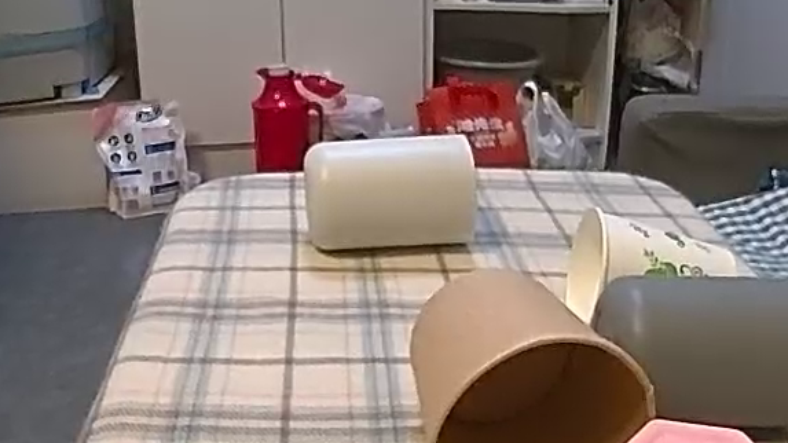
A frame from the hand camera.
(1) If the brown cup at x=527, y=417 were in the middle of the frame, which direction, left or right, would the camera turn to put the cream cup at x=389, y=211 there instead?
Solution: Left.
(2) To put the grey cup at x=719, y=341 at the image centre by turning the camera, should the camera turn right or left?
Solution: Right.
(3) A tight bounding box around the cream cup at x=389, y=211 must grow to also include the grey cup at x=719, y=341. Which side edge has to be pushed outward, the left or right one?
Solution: Right.
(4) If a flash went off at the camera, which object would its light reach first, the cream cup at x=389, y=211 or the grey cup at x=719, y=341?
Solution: The grey cup.
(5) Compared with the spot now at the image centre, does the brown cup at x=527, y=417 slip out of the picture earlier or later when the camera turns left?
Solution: Earlier.
